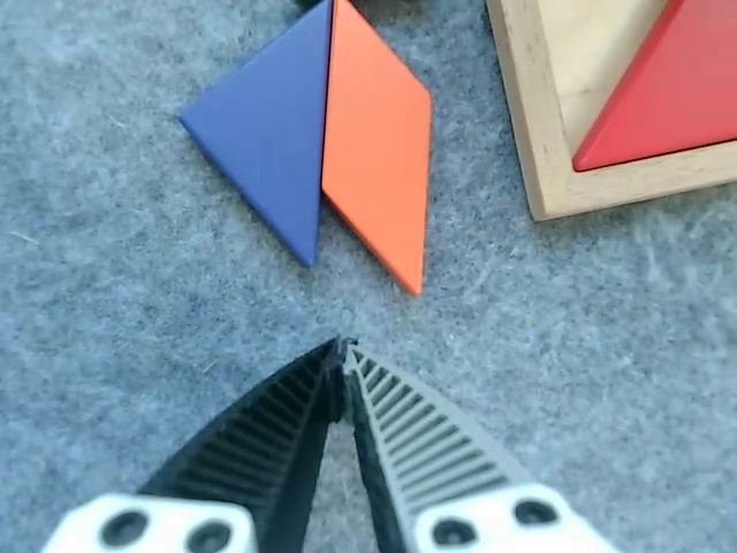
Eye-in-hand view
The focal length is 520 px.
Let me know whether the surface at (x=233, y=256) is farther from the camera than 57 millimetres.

yes

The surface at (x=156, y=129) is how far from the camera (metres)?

0.127 metres

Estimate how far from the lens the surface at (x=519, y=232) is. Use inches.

5.2 inches

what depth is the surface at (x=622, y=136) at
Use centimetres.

12.6 centimetres

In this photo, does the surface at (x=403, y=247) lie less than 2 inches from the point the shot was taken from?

no

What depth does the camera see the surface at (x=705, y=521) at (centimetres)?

13.4 centimetres

